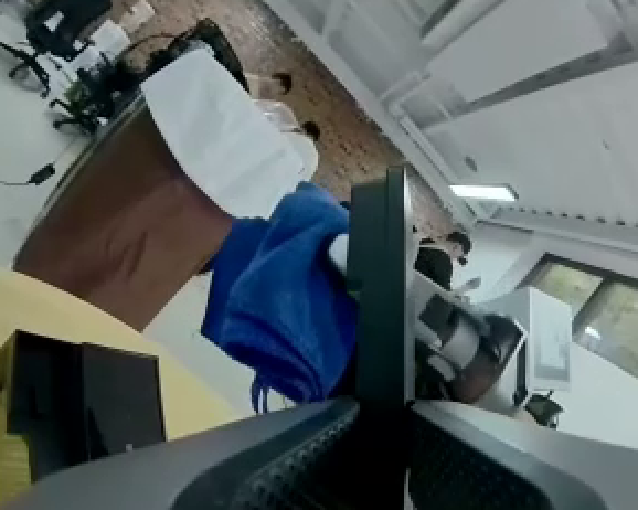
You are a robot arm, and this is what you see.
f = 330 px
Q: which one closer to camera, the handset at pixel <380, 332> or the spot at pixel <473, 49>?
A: The handset at pixel <380, 332>.
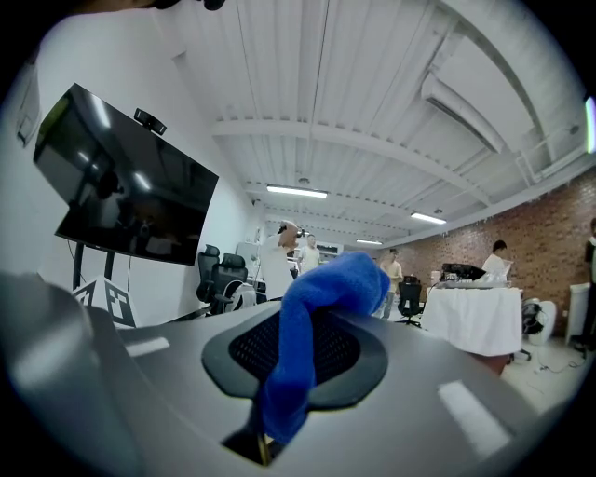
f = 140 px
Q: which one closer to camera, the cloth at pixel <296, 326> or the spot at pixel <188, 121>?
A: The cloth at pixel <296, 326>.
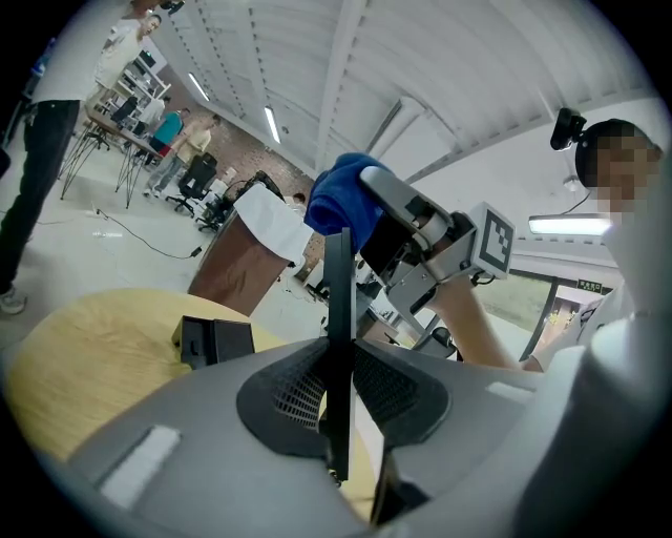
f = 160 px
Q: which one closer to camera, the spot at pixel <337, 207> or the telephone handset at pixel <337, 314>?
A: The telephone handset at pixel <337, 314>.
